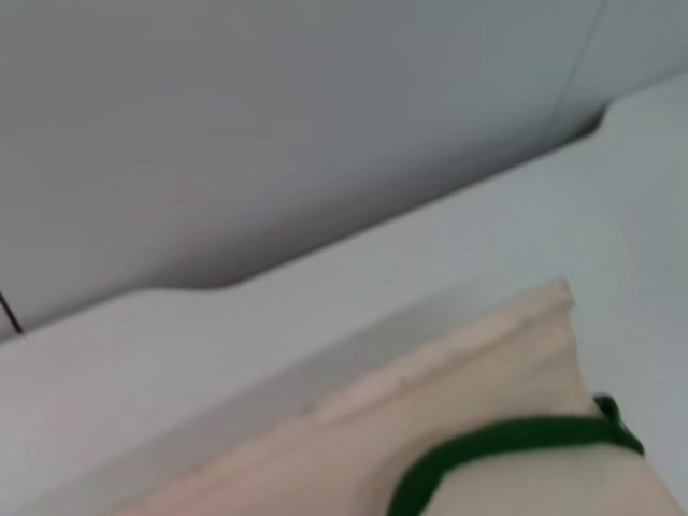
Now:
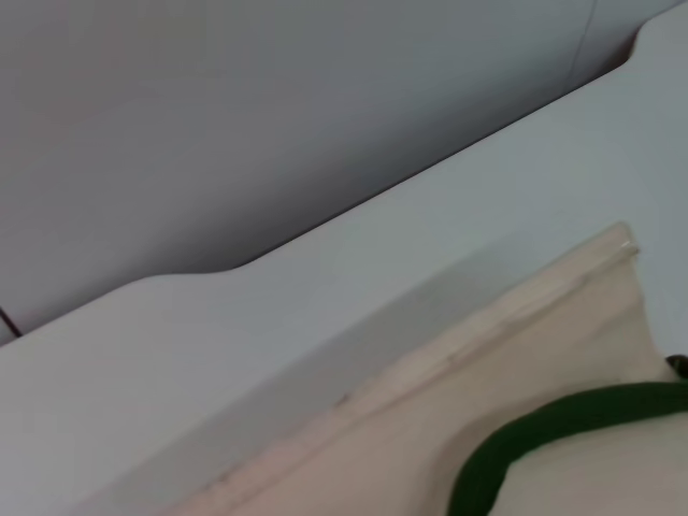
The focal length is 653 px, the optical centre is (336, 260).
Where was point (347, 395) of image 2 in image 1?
[311, 401]
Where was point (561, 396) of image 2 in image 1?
[497, 420]
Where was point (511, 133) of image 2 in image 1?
[483, 188]
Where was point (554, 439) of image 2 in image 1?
[485, 456]
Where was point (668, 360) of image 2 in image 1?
[593, 398]
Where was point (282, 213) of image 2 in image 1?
[272, 240]
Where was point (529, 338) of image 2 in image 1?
[472, 367]
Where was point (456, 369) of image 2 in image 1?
[407, 388]
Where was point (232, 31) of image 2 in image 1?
[243, 83]
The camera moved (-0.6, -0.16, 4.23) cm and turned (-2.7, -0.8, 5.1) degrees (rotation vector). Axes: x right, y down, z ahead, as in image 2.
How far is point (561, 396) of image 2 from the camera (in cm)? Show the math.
Match in image 1: (497, 420)
Lens distortion: small
With the camera's turn undone = (497, 420) rotated by (2.7, 0.8, -5.1) degrees = (517, 373)
Shift in x = 517 - 561 = -44 px
Pixels from centre = 517 - 336 = 181 px
Depth = (focal length * move right - pixels from centre * move ahead) / shift = (653 * (-0.6) - 181 * 4.23) / (-44) = (-391.8 - 765.63) / (-44) = -1157.43 / (-44) = 26.3 cm
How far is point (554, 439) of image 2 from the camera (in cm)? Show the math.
Match in image 1: (485, 456)
Lens distortion: small
With the camera's turn undone = (485, 456) rotated by (2.7, 0.8, -5.1) degrees = (508, 409)
Shift in x = 508 - 554 = -46 px
Pixels from centre = 508 - 336 = 172 px
Depth = (focal length * move right - pixels from centre * move ahead) / shift = (653 * (-0.6) - 172 * 4.23) / (-46) = (-391.8 - 727.56) / (-46) = -1119.36 / (-46) = 24.3 cm
